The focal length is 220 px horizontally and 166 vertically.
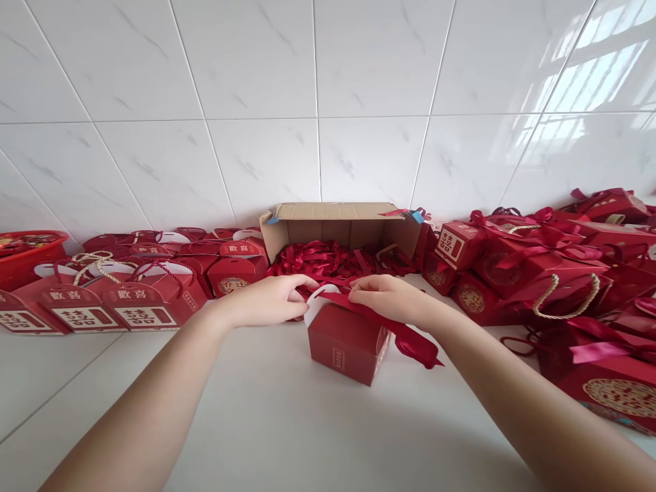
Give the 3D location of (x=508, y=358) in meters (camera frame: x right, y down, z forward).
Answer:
(0.150, 0.124, 0.182)

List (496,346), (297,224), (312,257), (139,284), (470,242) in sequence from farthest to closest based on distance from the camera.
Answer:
(297,224) → (312,257) → (470,242) → (139,284) → (496,346)

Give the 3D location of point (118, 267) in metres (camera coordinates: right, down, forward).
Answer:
(-0.385, 0.053, 0.392)

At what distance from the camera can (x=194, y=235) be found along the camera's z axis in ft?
2.02

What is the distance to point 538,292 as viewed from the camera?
0.999 feet

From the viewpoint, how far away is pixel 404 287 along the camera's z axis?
0.726ft

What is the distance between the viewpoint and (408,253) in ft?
1.85

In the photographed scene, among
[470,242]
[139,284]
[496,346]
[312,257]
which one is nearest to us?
[496,346]

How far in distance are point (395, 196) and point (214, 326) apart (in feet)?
1.89

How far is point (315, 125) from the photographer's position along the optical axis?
493 mm

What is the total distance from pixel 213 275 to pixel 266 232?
0.17m

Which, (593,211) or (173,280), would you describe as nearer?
(173,280)

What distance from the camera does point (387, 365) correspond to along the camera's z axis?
12.53 inches

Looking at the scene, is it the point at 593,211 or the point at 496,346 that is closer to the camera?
the point at 496,346

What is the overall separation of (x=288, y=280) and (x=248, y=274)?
0.20 m

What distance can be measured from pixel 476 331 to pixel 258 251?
428mm

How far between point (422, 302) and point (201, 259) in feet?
1.52

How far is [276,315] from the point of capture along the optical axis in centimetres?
20.6

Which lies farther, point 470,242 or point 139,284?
point 470,242

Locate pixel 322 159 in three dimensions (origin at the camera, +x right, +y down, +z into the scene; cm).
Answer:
(-1.5, -28.7, 54.1)

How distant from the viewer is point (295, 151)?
0.53 m

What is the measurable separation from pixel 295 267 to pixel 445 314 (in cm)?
38.4

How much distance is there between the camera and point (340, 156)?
53.9 cm
